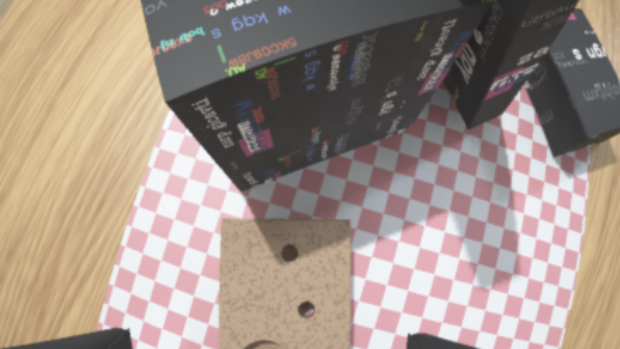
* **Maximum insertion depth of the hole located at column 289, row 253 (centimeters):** 0.6
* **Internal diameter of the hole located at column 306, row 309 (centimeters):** 0.7
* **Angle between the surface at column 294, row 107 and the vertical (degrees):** 0
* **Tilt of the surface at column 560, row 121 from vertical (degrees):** 0
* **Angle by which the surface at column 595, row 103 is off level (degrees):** 0
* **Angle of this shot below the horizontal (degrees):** 76
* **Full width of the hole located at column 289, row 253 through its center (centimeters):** 0.7
